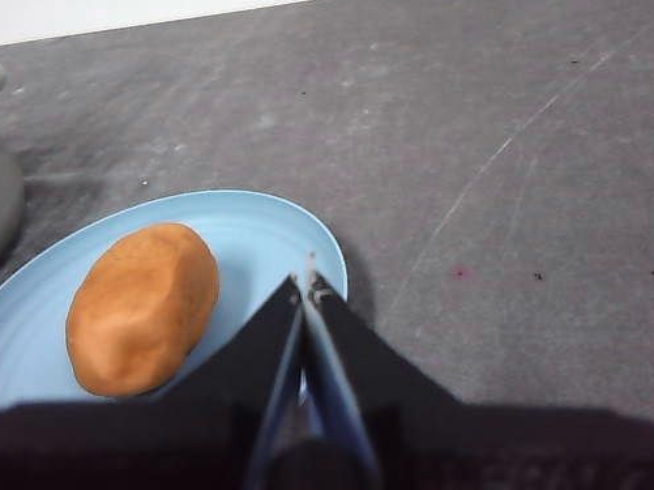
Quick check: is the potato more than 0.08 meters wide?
No
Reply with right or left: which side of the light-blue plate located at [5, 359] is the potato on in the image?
Right
